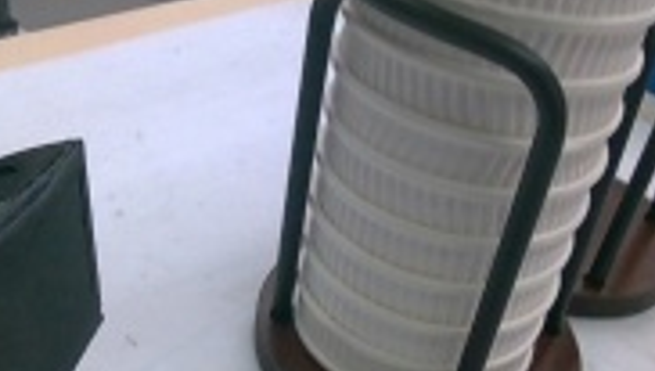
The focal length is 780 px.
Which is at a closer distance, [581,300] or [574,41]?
[574,41]

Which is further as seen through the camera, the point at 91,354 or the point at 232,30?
the point at 232,30

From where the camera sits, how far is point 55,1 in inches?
84.62

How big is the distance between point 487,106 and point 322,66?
46 millimetres

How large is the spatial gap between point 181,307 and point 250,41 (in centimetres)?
24.2

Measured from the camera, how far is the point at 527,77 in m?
0.158

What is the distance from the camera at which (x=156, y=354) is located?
0.246 meters

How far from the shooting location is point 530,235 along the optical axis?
180 millimetres

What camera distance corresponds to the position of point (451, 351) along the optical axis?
0.213m

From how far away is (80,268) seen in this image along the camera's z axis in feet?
0.318

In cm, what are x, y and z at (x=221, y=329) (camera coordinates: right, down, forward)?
(-3.5, 4.8, 26.1)

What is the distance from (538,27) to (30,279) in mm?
120

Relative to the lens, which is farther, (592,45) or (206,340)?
(206,340)

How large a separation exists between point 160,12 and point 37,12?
68.41 inches

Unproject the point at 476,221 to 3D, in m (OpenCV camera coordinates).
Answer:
(0.036, 0.009, 0.191)

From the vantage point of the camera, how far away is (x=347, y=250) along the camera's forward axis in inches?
8.30

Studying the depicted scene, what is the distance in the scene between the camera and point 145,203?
315 millimetres

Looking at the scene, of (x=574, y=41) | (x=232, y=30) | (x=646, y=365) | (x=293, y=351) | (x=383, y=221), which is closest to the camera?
(x=574, y=41)

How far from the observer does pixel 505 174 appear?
0.603 ft

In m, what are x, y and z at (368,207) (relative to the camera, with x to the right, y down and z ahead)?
(0.011, 0.005, 0.201)

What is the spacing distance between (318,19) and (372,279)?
6.9cm

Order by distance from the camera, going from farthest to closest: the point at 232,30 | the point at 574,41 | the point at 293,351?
the point at 232,30 → the point at 293,351 → the point at 574,41

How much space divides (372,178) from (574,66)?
0.181 feet
